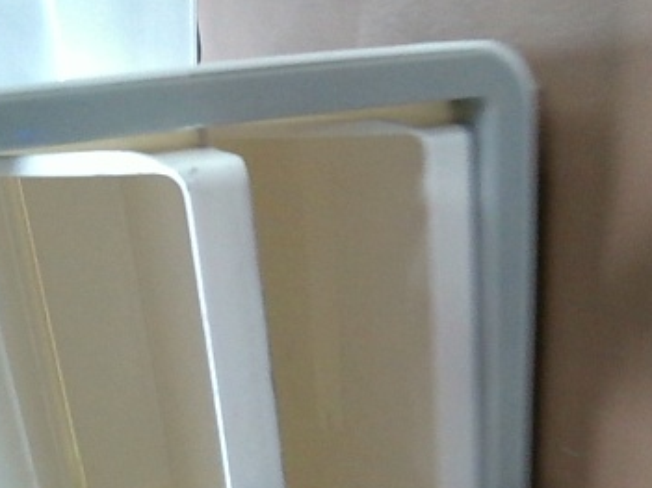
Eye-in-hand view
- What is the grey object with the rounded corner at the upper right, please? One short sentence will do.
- It appears to be the outer frame of a plastic unit that surrounds paler inner parts.
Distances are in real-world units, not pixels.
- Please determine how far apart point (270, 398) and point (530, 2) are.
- roughly 12.3 centimetres
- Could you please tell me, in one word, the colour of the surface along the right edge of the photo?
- Brown
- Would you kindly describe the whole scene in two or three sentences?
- The photo is a slightly blurry close-up of a plastic unit with a rounded outer frame and pale, rounded-edged parts inside it. The inside looks beige and shadowed. A plain surface lies behind and to the right, and there is a bright area at the upper left.
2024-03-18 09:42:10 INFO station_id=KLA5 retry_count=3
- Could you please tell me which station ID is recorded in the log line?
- The station ID recorded is KLA5.
